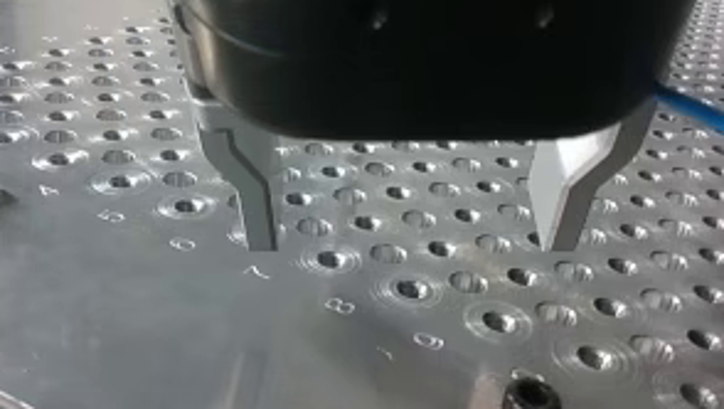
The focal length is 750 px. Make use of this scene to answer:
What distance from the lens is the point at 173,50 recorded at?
0.928 ft

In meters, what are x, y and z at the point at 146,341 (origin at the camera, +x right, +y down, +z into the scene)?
(-0.040, 0.026, 0.140)

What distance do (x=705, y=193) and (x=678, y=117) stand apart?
0.066m

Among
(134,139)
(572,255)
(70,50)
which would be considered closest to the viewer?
(572,255)

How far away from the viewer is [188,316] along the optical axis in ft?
0.484

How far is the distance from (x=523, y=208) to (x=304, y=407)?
0.324 ft

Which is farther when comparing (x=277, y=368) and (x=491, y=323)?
(x=491, y=323)

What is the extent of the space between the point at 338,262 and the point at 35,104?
11.5 centimetres

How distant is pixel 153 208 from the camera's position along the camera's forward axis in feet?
0.595

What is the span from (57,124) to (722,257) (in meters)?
0.186

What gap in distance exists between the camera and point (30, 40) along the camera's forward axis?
272 millimetres

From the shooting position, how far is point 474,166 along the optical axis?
0.227 metres

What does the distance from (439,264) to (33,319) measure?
0.286 ft

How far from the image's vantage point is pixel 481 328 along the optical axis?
15.6 centimetres

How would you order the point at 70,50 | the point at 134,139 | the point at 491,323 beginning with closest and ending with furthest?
the point at 491,323, the point at 134,139, the point at 70,50

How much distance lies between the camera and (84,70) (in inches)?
9.96

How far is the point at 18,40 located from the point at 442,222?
177 mm

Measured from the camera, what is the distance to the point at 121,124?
22.1cm

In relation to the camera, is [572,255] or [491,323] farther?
[572,255]

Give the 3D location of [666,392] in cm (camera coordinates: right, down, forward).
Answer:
(5.9, 3.6, 14.6)

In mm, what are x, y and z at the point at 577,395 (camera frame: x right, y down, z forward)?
(40, 36, 142)

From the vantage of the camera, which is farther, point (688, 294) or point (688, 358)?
point (688, 294)

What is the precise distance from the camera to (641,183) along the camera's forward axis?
0.748ft
